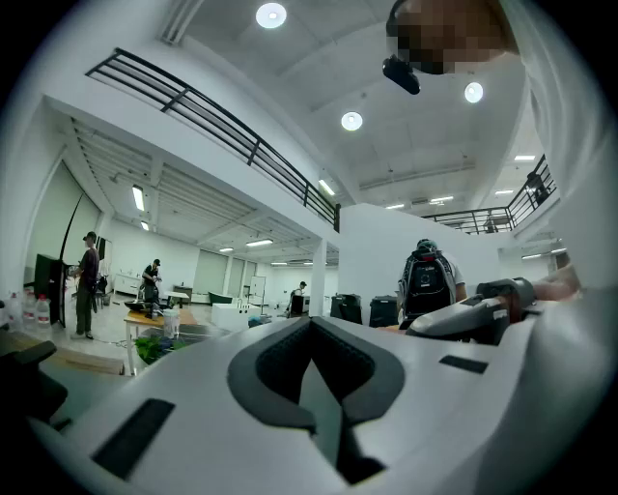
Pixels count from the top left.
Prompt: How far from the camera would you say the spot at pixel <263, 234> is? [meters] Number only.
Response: 4.38

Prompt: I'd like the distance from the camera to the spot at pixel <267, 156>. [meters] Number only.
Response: 2.50

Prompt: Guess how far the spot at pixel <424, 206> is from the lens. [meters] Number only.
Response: 6.81

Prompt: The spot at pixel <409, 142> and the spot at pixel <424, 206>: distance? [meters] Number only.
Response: 4.09

